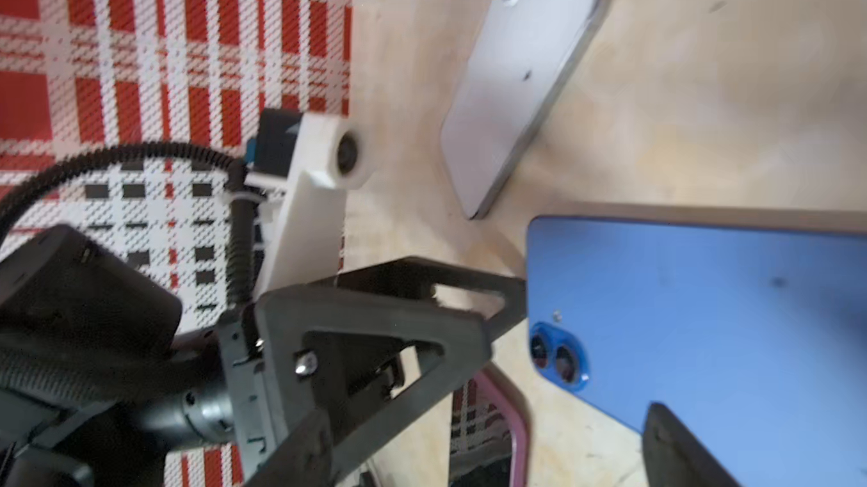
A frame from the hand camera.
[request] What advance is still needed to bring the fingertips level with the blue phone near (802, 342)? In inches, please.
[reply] 0.7 inches
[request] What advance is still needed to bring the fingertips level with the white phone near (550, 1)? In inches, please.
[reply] 5.6 inches
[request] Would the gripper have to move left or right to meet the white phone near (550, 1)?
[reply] Right
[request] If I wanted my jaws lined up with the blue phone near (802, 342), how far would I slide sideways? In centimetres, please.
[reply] Right: 8.2 centimetres
